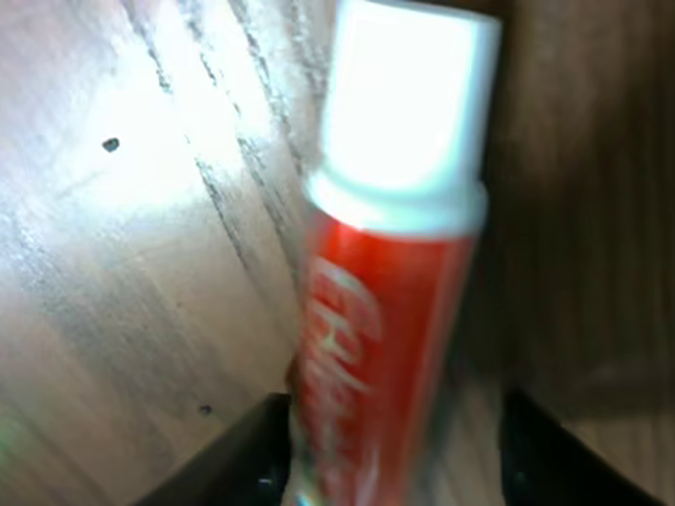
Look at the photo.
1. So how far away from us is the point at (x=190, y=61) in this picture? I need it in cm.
It's 6.6 centimeters away.
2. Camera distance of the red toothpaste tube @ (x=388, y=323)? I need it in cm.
Approximately 6.5 centimeters.
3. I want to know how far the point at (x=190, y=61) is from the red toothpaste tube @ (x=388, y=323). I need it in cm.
About 4.6 centimeters apart.
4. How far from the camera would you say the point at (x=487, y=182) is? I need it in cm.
It's roughly 6.7 centimeters from the lens.
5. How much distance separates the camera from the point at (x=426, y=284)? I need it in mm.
Estimated at 62 millimeters.
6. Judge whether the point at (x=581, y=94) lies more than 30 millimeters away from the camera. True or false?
True.
